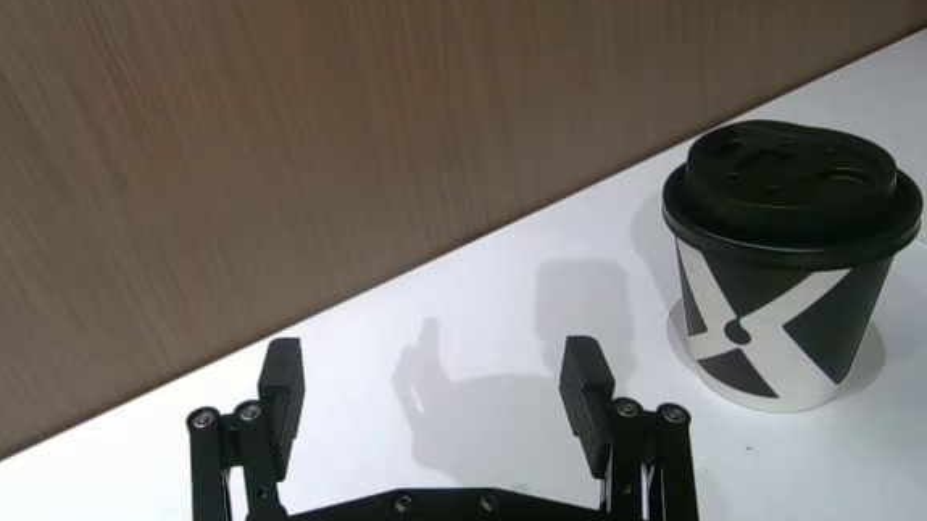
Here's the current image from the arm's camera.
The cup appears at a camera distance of 222 millimeters.
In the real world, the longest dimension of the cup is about 121 millimeters.
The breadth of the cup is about 86 millimeters.
